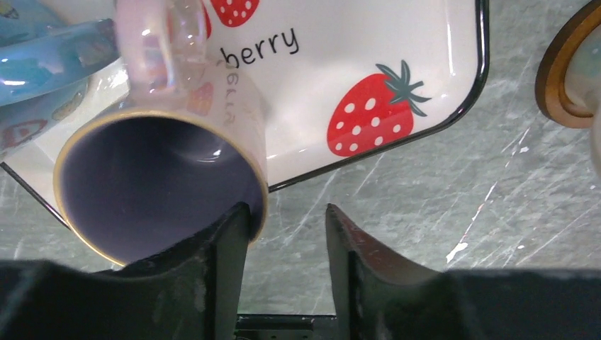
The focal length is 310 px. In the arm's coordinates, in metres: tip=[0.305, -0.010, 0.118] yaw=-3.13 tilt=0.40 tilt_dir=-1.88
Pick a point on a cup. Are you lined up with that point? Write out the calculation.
Cup: at (161, 163)
Going straight down, the gripper lands at: (274, 129)
Gap right in the picture ≈ -0.079 m
Gap up in the picture ≈ -0.009 m
Picture right, in the arm's axes = (cos(yaw), sin(yaw)) = (cos(-3.13), sin(-3.13)) = (-1.000, -0.012)
Picture up, in the arm's axes = (-sin(yaw), cos(yaw)) = (0.012, -1.000)
Move = gap right × picture right + gap up × picture up = -0.079 × (-1.000, -0.012) + (-0.009) × (0.012, -1.000) = (0.079, 0.010) m
Goal = tip + move = (0.305, -0.010) + (0.079, 0.010) = (0.384, 0.000) m
Length of the move = √(0.079² + 0.010²) = 0.080 m
Lined up (within 0.02 m)? 0.080 ≥ 0.02, so no
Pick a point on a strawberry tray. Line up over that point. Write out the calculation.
Strawberry tray: at (366, 70)
Going straight down, the gripper lands at: (274, 129)
Gap right in the picture ≈ 0.069 m
Gap up in the picture ≈ 0.044 m
Picture right, in the arm's axes = (cos(yaw), sin(yaw)) = (cos(-3.13), sin(-3.13)) = (-1.000, -0.012)
Picture up, in the arm's axes = (-sin(yaw), cos(yaw)) = (0.012, -1.000)
Move = gap right × picture right + gap up × picture up = 0.069 × (-1.000, -0.012) + 0.044 × (0.012, -1.000) = (-0.068, -0.045) m
Goal = tip + move = (0.305, -0.010) + (-0.068, -0.045) = (0.237, -0.055) m
Length of the move = √((-0.068)² + (-0.045)²) = 0.082 m
Lined up already (within 0.02 m)? 0.082 ≥ 0.02, so no
